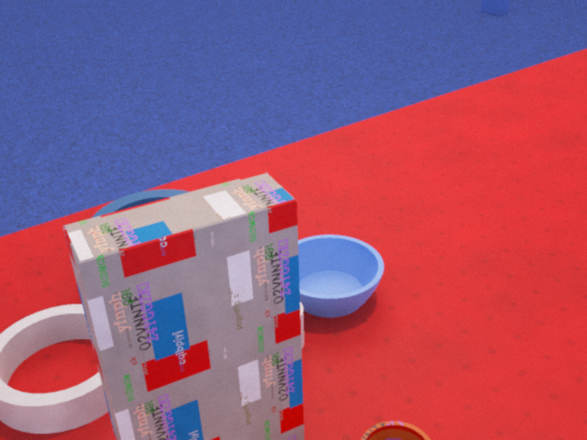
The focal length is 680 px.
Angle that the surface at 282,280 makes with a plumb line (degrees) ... 0
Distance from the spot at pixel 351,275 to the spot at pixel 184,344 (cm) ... 23
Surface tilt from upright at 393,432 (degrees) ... 2
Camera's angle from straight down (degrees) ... 58
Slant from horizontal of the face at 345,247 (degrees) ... 71
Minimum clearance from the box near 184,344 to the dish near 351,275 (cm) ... 8
